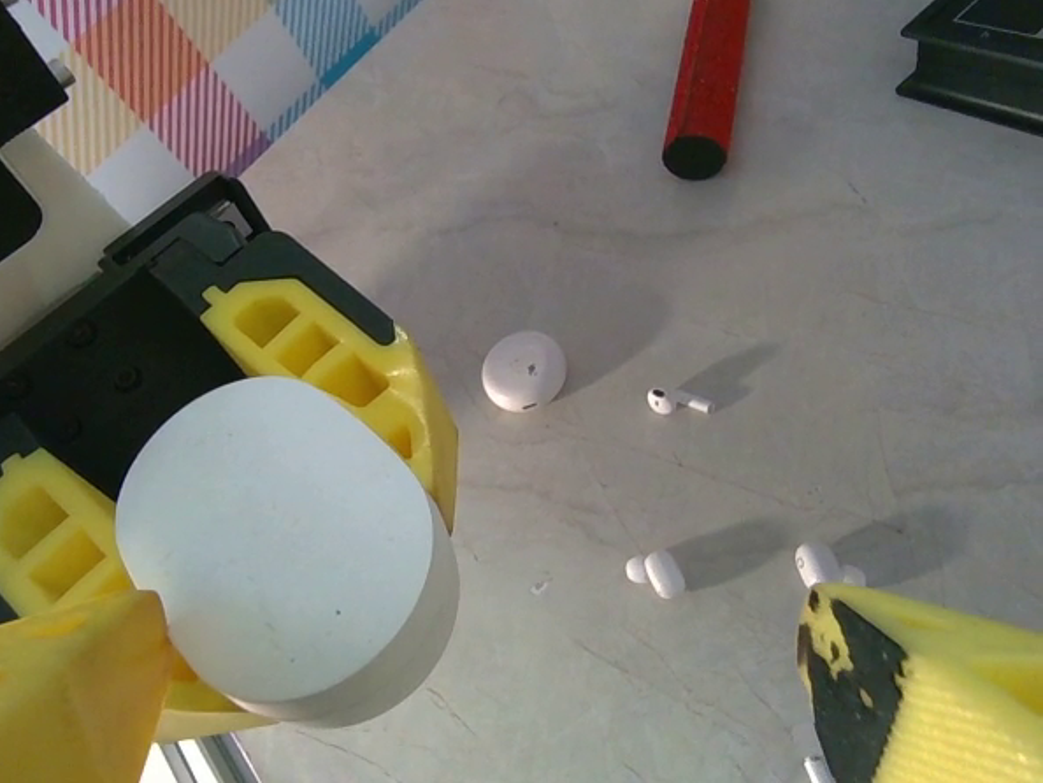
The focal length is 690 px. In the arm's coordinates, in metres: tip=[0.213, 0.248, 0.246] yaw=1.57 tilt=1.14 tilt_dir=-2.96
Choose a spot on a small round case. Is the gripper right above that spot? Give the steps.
Small round case: pixel (522, 371)
Where the gripper would land: below the picture
Gap right in the picture ≈ -0.055 m
Gap up in the picture ≈ 0.202 m
Picture right, in the arm's axes = (cos(yaw), sin(yaw)) = (cos(1.57), sin(1.57)) = (0.001, 1.000)
Picture up, in the arm's axes = (-sin(yaw), cos(yaw)) = (-1.000, 0.001)
Move = gap right * picture right + gap up * picture up = -0.055 * (0.001, 1.000) + 0.202 * (-1.000, 0.001) = (-0.202, -0.055) m
New position = tip + move = (0.213, 0.248) + (-0.202, -0.055) = (0.011, 0.193) m
Length of the move = sqrt((-0.202)^2 + (-0.055)^2) = 0.209 m
Lined up (within 0.02 m)? 0.209 >= 0.02, so no
